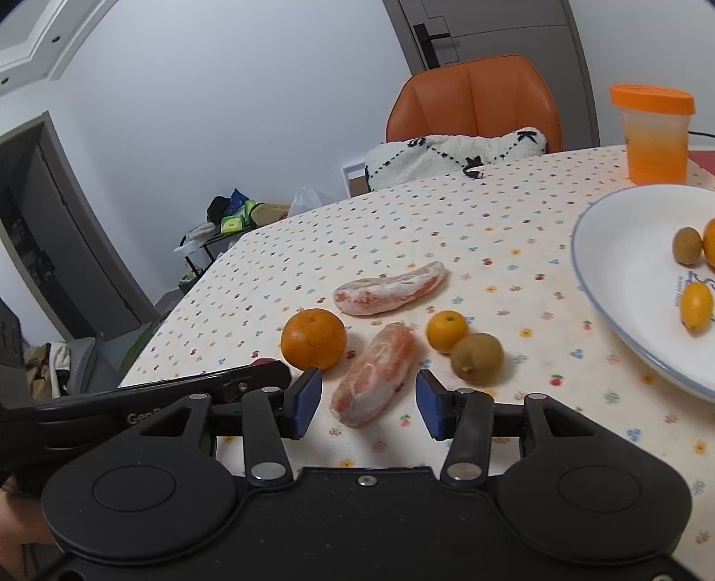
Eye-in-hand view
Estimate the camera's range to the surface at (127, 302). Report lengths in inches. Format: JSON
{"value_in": 90.3}
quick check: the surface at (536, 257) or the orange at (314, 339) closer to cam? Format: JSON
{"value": "orange at (314, 339)"}
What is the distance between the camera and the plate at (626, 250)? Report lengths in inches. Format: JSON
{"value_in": 7.0}
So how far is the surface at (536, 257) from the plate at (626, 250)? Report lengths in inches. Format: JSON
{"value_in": 2.8}
